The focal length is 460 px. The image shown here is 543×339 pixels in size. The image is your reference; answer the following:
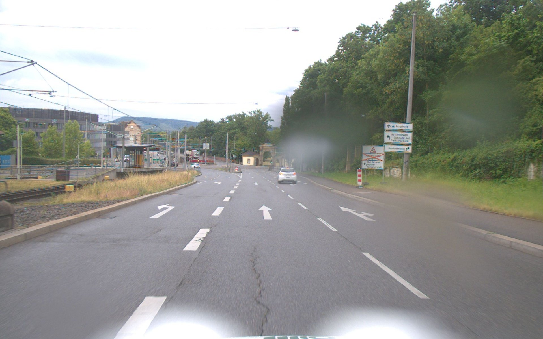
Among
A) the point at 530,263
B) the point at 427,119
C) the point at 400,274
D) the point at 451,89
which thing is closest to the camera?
the point at 400,274

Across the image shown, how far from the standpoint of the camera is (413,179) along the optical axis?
31.6 m

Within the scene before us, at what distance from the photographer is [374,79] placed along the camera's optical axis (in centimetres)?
5447

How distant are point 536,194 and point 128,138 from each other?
51694 mm

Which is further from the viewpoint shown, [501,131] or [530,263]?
[501,131]

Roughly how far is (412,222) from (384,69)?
37.8 metres

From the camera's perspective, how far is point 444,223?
12603 mm

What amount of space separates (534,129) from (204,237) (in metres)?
19.6

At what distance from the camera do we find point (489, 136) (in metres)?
27.3

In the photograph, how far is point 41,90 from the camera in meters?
21.6

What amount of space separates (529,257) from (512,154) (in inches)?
635

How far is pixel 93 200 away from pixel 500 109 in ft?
75.2

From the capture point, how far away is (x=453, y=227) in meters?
12.1

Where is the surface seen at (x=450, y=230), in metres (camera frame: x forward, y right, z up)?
(11.84, 4.53, -1.58)

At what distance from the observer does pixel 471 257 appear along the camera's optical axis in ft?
26.4

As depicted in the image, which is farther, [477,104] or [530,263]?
[477,104]

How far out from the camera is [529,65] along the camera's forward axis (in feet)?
88.2

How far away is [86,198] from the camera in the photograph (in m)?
20.2

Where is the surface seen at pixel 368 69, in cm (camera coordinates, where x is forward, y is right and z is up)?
(5067, 1030, 1024)

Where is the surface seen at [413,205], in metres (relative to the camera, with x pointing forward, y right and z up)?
(17.71, 5.33, -1.42)

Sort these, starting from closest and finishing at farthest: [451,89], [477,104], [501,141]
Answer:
[501,141], [477,104], [451,89]

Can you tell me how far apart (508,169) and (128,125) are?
4813 cm

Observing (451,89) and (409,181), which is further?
(451,89)
